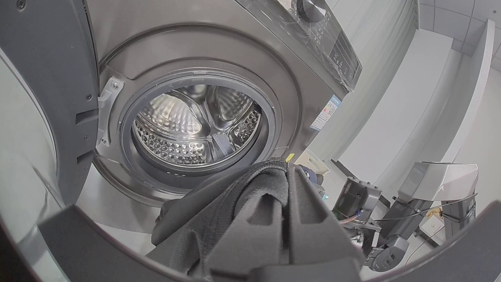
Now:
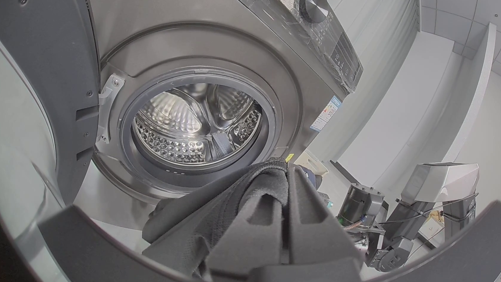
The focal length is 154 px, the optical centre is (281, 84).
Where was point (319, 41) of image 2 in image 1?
[317, 40]
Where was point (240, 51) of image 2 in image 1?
[239, 52]
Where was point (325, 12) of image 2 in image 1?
[323, 11]
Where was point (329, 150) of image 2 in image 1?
[330, 149]
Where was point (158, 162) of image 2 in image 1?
[158, 164]
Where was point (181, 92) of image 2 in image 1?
[180, 94]
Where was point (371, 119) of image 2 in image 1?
[371, 118]
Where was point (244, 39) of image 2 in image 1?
[242, 40]
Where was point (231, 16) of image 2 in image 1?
[229, 17]
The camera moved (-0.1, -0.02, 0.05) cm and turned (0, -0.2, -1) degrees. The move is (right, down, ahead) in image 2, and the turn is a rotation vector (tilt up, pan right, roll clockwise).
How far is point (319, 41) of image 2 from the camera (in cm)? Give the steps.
In image 1: (317, 40)
Lens distortion: small
Corrected for the turn = (317, 40) rotated by (0, 0.2, 1) degrees = (318, 41)
Parallax in x = 318 - 319 = -1 px, too small to triangulate
Estimated depth ≈ 28.9 cm
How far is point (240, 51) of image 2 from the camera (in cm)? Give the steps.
In image 1: (239, 52)
Lens distortion: small
Corrected for the turn = (239, 52) rotated by (0, 0.2, 1) degrees = (240, 51)
Parallax in x = 240 - 240 = 0 px, too small to triangulate
Estimated depth ≈ 24.1 cm
